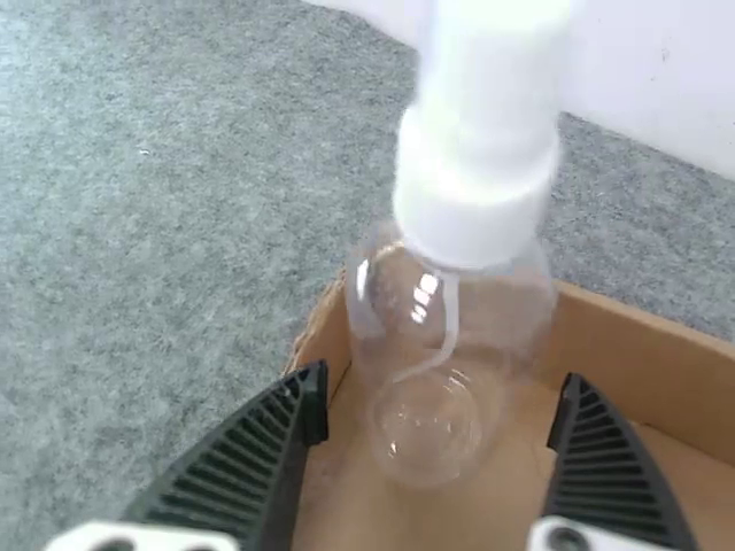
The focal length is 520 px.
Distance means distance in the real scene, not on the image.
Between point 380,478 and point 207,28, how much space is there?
0.896 feet

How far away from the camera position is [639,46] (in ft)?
0.739

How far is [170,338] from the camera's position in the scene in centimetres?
20.1

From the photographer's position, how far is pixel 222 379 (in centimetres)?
19.8

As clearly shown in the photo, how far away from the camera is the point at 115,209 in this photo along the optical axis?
0.234 meters

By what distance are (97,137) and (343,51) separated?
140 mm

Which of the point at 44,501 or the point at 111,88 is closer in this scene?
the point at 44,501

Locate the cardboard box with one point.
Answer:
(643, 333)

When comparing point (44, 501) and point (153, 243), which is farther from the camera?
point (153, 243)

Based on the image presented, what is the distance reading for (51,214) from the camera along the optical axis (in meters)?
0.229

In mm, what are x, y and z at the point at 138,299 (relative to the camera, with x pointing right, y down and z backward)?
(-96, 9, -208)

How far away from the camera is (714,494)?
178 millimetres

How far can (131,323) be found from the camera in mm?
201

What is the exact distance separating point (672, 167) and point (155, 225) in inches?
9.49

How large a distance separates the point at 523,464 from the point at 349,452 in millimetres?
63

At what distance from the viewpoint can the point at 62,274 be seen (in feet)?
0.692

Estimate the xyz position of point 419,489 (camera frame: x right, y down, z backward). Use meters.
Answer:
(0.015, 0.075, -0.182)

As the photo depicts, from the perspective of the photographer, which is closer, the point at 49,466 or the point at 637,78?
the point at 49,466
